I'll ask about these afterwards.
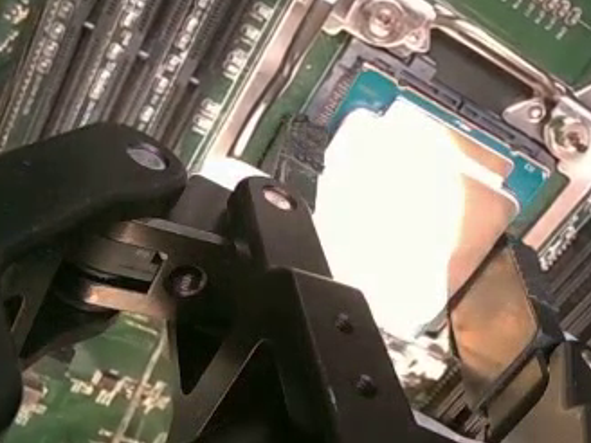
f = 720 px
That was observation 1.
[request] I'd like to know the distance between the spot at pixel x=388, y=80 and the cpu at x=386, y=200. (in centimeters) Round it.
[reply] 2 cm
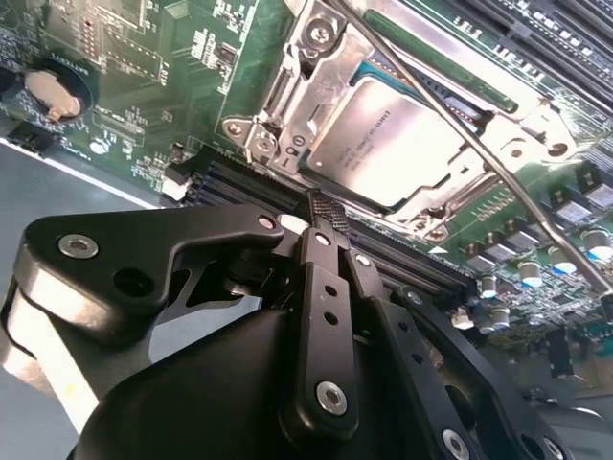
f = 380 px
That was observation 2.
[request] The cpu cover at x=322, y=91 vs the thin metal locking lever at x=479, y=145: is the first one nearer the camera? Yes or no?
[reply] no
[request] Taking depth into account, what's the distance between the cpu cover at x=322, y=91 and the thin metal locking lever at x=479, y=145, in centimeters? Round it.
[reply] 5 cm
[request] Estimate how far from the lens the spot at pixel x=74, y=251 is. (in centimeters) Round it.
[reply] 7 cm
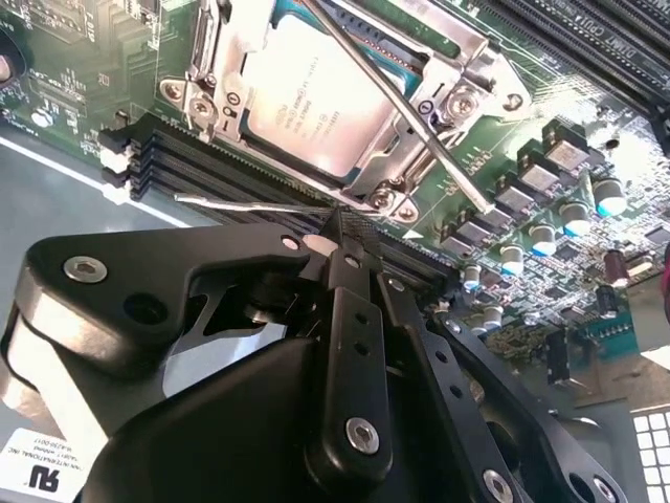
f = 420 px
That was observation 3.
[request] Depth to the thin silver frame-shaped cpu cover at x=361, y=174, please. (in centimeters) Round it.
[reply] 14 cm
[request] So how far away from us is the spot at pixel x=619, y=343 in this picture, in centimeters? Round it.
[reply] 18 cm
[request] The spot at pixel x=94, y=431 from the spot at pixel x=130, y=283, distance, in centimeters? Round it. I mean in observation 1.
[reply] 11 cm
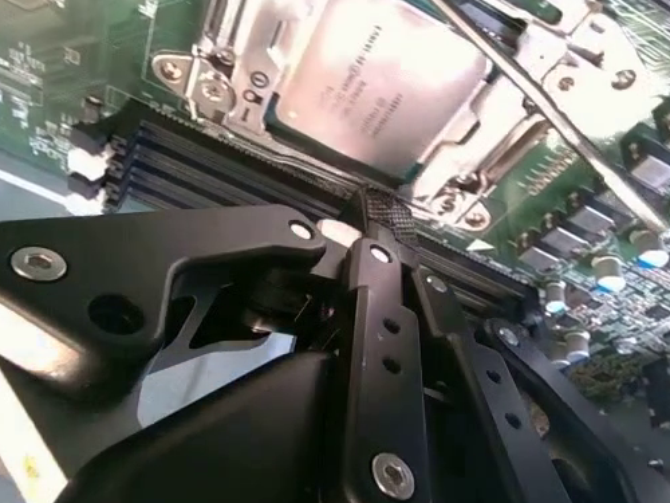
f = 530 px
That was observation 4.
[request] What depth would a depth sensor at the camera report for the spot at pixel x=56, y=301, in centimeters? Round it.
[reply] 7 cm
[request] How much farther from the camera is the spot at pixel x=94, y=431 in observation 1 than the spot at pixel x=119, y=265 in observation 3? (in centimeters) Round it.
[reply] 12 cm
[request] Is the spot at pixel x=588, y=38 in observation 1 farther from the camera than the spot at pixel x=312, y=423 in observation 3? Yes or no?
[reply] yes
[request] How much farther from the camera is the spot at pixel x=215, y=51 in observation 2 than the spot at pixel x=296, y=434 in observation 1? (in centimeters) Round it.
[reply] 4 cm
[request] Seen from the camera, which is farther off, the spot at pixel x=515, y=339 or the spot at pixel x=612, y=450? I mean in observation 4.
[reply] the spot at pixel x=515, y=339
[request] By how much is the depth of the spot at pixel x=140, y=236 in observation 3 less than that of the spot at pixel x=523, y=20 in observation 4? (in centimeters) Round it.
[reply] 2 cm
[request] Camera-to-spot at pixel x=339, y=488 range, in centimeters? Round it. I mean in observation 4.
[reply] 6 cm
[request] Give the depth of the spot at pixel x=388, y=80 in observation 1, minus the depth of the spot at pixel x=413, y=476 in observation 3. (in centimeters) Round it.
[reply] 7 cm
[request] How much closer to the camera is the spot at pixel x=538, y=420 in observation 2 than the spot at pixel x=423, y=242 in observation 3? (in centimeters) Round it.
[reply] 8 cm
